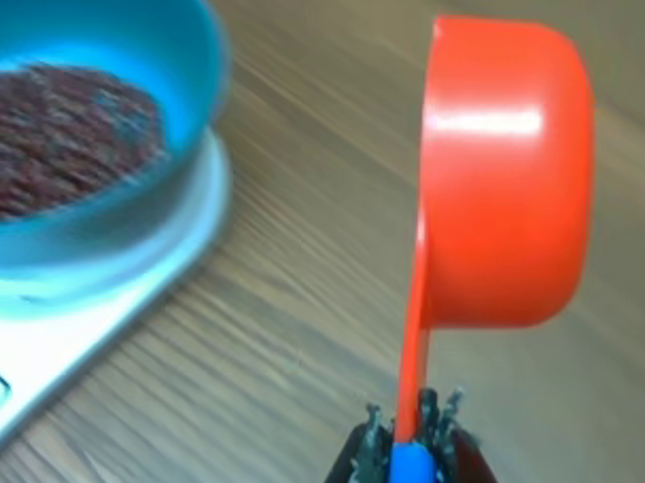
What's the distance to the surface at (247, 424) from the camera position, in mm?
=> 332 mm
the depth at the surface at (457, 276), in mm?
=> 115 mm
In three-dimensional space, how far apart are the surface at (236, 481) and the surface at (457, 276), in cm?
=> 23.5 cm
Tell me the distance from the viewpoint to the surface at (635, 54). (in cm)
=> 42.1 cm
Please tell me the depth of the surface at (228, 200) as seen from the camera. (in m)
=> 0.394 m
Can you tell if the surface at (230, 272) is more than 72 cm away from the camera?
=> No
